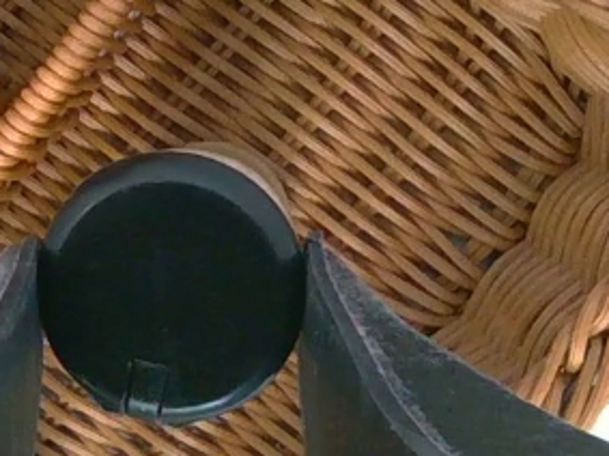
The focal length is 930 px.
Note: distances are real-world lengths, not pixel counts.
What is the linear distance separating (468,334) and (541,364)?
38mm

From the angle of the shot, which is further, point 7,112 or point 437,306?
point 437,306

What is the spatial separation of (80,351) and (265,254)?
0.03m

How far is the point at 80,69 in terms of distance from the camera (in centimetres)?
18.2

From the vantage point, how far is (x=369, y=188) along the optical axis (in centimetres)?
24.5

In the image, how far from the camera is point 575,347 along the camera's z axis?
7.73 inches

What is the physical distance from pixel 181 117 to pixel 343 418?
0.15 meters

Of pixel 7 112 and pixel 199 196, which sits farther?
pixel 7 112

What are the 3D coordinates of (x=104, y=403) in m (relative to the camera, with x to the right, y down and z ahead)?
(-0.031, 0.026, 0.140)

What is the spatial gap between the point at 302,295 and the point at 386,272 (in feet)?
0.36

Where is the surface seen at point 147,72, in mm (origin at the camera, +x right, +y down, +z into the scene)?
(-41, -41, 237)

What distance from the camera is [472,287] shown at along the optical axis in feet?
0.80

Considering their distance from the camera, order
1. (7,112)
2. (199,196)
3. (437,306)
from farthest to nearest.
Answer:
(437,306) > (7,112) > (199,196)

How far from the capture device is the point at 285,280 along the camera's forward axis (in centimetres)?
13.8

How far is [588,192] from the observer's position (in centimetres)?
21.7

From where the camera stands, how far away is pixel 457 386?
3.69 inches

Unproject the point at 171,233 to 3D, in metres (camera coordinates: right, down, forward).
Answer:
(-0.020, 0.001, 0.135)

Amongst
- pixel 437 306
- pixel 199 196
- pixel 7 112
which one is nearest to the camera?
pixel 199 196

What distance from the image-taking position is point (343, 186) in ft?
0.80

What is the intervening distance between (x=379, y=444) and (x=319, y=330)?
0.03 metres

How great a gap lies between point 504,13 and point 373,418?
161 mm

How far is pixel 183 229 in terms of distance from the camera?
135mm
